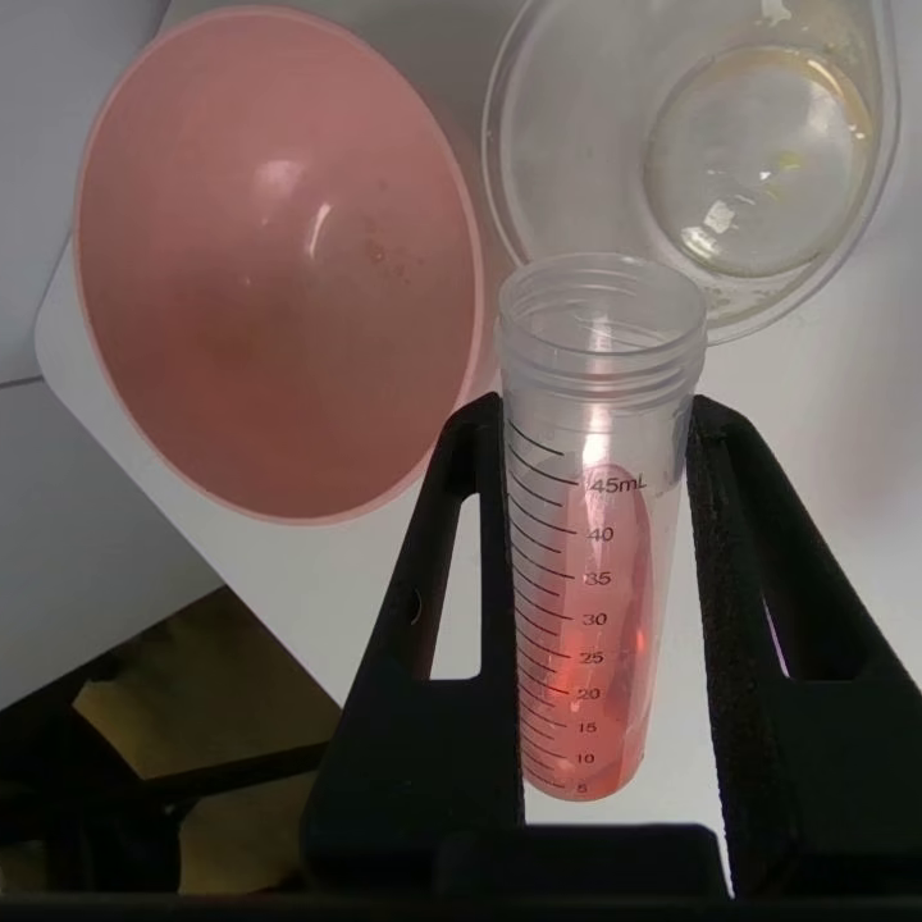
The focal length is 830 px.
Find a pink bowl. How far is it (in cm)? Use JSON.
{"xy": [281, 254], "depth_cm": 31.2}
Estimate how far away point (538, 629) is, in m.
0.13
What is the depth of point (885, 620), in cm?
27.1
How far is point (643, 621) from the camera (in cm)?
13.5
